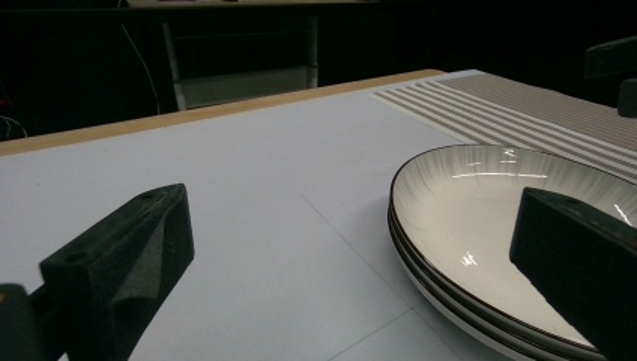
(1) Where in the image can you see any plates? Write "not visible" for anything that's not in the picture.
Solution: [472, 197]
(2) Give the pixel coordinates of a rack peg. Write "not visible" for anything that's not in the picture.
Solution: not visible
